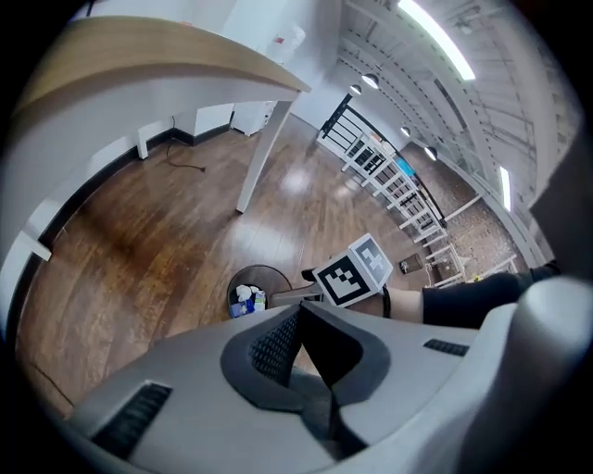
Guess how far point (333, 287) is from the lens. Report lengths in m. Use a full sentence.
Measured from the camera, point (333, 287) is 0.18 m away.

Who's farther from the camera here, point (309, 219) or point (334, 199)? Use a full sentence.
Between point (309, 219) and point (334, 199), the one lying at greater depth is point (334, 199).

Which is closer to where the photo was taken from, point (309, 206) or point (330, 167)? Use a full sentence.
In the depth comparison of point (309, 206) and point (330, 167), the closer one is point (309, 206).

